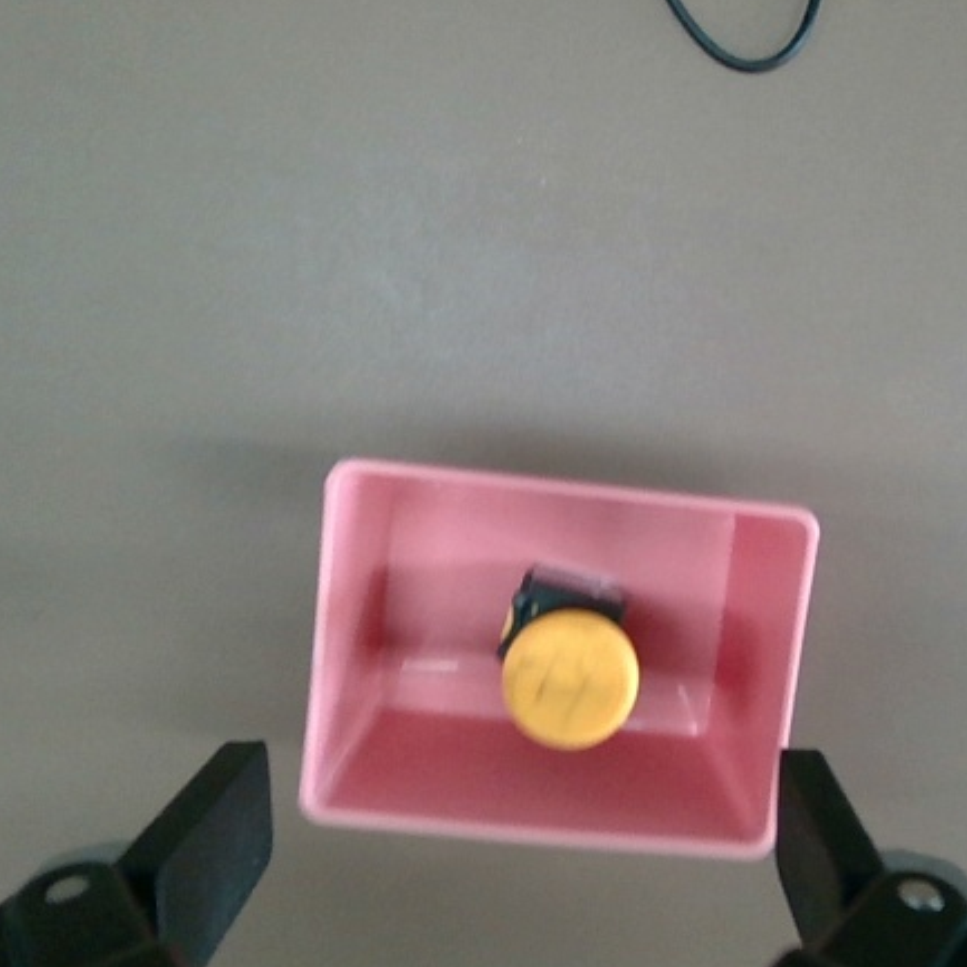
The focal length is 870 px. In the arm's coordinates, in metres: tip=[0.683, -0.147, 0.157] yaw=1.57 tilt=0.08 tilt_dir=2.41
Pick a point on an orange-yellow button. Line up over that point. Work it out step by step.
Orange-yellow button: pixel (568, 680)
Going straight down, the gripper lands at: (533, 650)
Offset right in the picture ≈ 0.009 m
Offset up in the picture ≈ -0.009 m
Picture right, in the arm's axes = (cos(yaw), sin(yaw)) = (cos(1.57), sin(1.57)) = (0.001, 1.000)
Picture up, in the arm's axes = (-sin(yaw), cos(yaw)) = (-1.000, 0.001)
Move = offset right × picture right + offset up × picture up = 0.009 × (0.001, 1.000) + (-0.009) × (-1.000, 0.001) = (0.009, 0.009) m
Goal = tip + move = (0.683, -0.147) + (0.009, 0.009) = (0.692, -0.138) m
Distance to move = √(0.009² + 0.009²) = 0.013 m
Lined up already (within 0.02 m)? 0.013 < 0.02, so yes
